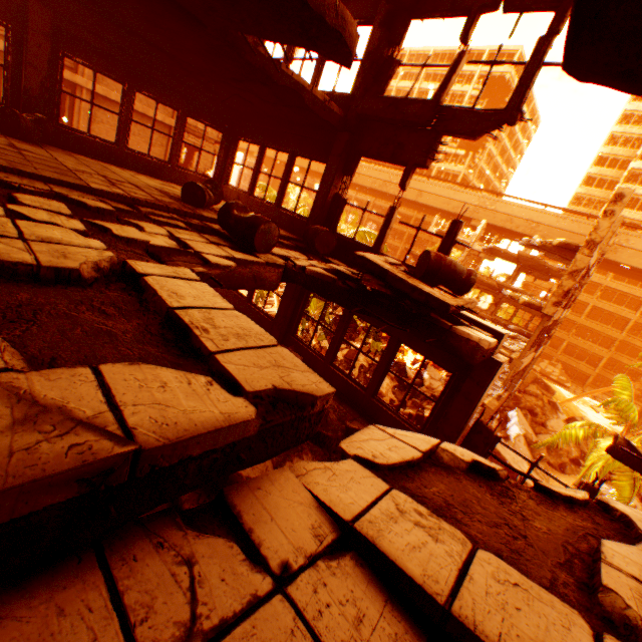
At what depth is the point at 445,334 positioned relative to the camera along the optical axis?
4941 mm

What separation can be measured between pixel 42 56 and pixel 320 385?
9689mm

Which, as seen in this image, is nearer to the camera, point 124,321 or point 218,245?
point 124,321

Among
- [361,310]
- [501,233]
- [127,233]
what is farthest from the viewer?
[501,233]

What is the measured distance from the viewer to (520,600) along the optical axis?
1576 millimetres

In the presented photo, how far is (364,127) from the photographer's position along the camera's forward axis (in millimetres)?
7266

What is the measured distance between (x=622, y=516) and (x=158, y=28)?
338 inches

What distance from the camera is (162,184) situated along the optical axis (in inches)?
337

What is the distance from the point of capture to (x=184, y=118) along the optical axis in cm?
927

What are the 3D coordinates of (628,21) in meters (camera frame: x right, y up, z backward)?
(1.69, 1.64, -1.76)

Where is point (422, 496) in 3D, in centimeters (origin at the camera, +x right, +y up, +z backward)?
(73, -126, -230)

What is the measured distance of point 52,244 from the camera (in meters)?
2.39

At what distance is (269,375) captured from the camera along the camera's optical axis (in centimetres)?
181

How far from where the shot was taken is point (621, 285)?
4384 cm

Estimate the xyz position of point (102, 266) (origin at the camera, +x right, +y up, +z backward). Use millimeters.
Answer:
(-1634, 409, -2404)

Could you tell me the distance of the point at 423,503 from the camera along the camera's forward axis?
7.38ft

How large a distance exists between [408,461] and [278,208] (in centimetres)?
821

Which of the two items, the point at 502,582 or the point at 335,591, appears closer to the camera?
the point at 335,591

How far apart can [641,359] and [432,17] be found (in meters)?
70.7

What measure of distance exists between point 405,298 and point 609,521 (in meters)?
3.26

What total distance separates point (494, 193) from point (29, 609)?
45728 millimetres

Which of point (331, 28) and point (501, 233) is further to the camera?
point (501, 233)

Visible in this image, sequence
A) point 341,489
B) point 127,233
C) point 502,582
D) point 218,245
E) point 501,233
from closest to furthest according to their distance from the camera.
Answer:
point 502,582 → point 341,489 → point 127,233 → point 218,245 → point 501,233
